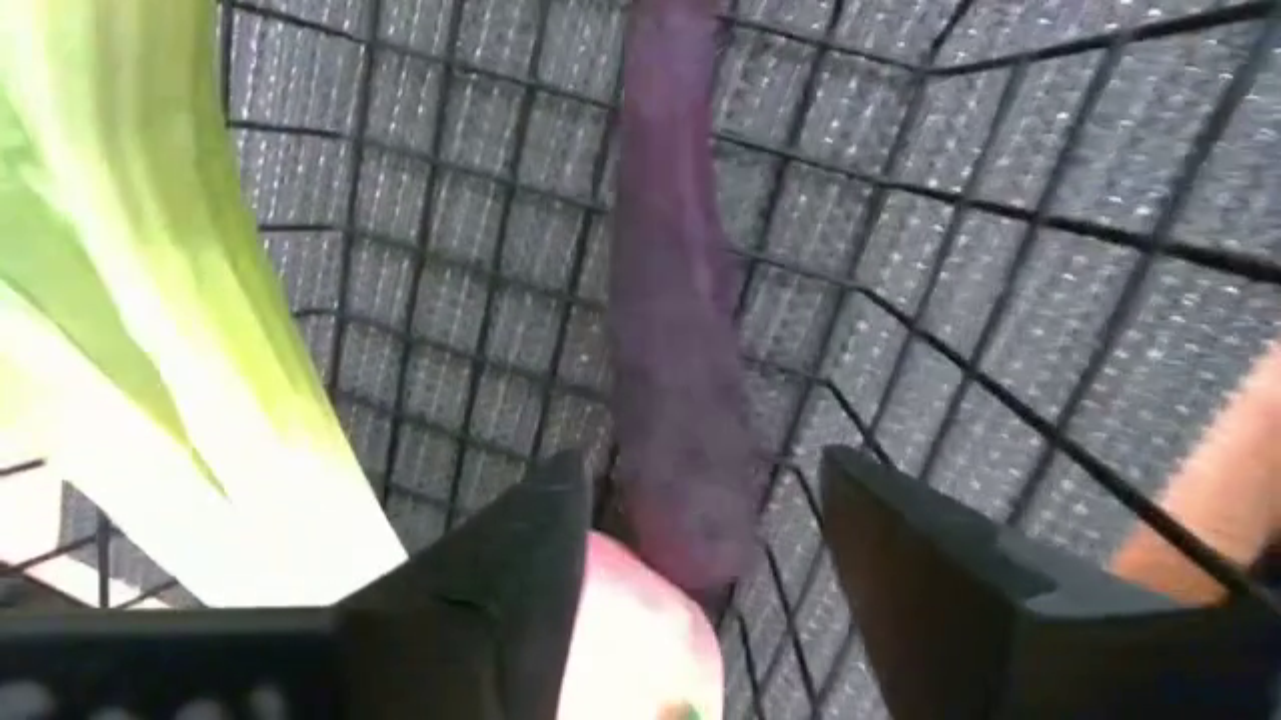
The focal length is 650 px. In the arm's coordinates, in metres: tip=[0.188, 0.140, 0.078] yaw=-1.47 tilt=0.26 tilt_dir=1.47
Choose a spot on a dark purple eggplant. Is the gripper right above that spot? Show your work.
Dark purple eggplant: at (671, 301)
Spot straight below the gripper: (766, 334)
Gap right in the picture ≈ -0.028 m
Gap up in the picture ≈ 0.009 m
Picture right, in the arm's axes = (cos(yaw), sin(yaw)) = (cos(-1.47), sin(-1.47)) = (0.101, -0.995)
Picture up, in the arm's axes = (-sin(yaw), cos(yaw)) = (0.995, 0.101)
Move = gap right × picture right + gap up × picture up = -0.028 × (0.101, -0.995) + 0.009 × (0.995, 0.101) = (0.006, 0.029) m
New position = tip + move = (0.188, 0.140) + (0.006, 0.029) = (0.194, 0.169) m
Length of the move = √(0.006² + 0.029²) = 0.030 m
Lined up (within 0.02 m)? 0.030 ≥ 0.02, so no
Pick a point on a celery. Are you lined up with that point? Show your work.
Celery: at (181, 319)
Spot straight below the gripper: (766, 334)
Gap right in the picture ≈ -0.083 m
Gap up in the picture ≈ 0.025 m
Picture right, in the arm's axes = (cos(yaw), sin(yaw)) = (cos(-1.47), sin(-1.47)) = (0.101, -0.995)
Picture up, in the arm's axes = (-sin(yaw), cos(yaw)) = (0.995, 0.101)
Move = gap right × picture right + gap up × picture up = -0.083 × (0.101, -0.995) + 0.025 × (0.995, 0.101) = (0.016, 0.085) m
New position = tip + move = (0.188, 0.140) + (0.016, 0.085) = (0.204, 0.225) m
Length of the move = √(0.016² + 0.085²) = 0.086 m
Lined up (within 0.02 m)? 0.086 ≥ 0.02, so no
